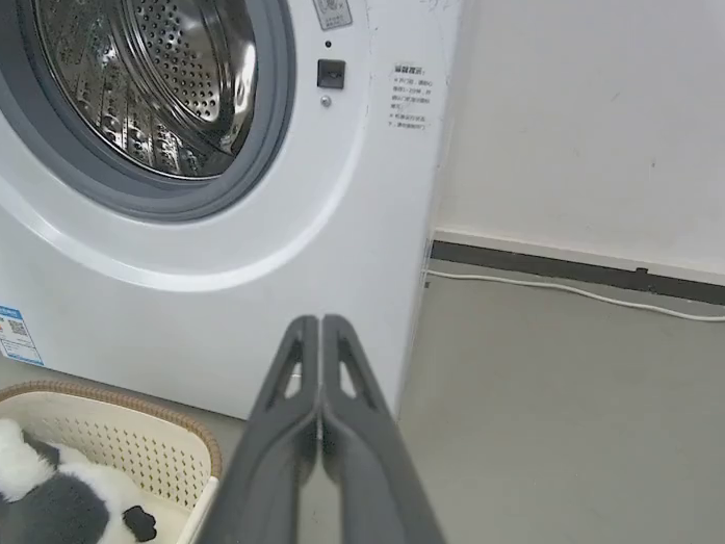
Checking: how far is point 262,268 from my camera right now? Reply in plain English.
20.7 inches.
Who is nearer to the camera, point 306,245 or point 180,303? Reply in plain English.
I'd say point 306,245.
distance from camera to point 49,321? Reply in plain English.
Close to 25.7 inches.
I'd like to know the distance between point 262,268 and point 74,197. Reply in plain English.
Straight line: 9.3 inches.
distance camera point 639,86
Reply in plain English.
Maybe 33.9 inches.
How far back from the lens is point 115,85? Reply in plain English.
Somewhere near 25.3 inches.
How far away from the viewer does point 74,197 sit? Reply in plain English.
Depth: 21.7 inches.
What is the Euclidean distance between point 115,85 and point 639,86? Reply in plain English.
Straight line: 30.8 inches.
